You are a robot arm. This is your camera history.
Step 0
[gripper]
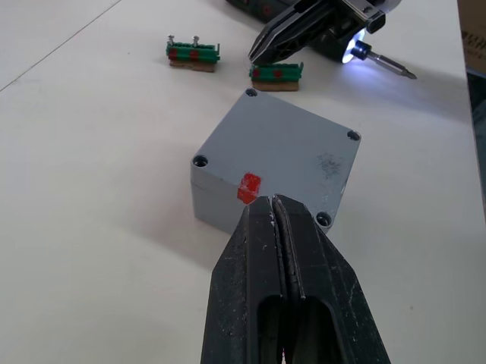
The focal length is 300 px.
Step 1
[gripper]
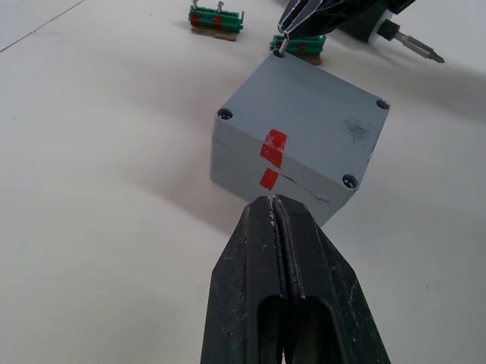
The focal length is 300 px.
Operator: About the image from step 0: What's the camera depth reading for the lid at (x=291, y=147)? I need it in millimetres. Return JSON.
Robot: {"result_mm": 158}
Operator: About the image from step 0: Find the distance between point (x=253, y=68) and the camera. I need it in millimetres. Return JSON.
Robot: {"result_mm": 255}
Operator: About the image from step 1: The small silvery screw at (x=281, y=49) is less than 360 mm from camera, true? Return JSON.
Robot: {"result": true}
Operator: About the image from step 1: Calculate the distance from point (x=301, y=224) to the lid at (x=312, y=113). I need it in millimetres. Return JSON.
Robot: {"result_mm": 90}
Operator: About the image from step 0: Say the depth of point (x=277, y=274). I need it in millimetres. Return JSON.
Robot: {"result_mm": 62}
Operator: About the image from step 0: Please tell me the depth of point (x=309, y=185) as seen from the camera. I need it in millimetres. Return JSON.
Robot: {"result_mm": 146}
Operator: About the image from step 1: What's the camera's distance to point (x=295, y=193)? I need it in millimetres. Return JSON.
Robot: {"result_mm": 148}
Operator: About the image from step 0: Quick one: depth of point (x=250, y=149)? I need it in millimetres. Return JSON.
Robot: {"result_mm": 153}
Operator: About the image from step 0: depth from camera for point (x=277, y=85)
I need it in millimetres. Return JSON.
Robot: {"result_mm": 261}
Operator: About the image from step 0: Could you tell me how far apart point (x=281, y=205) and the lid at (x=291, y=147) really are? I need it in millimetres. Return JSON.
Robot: {"result_mm": 83}
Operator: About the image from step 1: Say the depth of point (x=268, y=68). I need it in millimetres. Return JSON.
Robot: {"result_mm": 162}
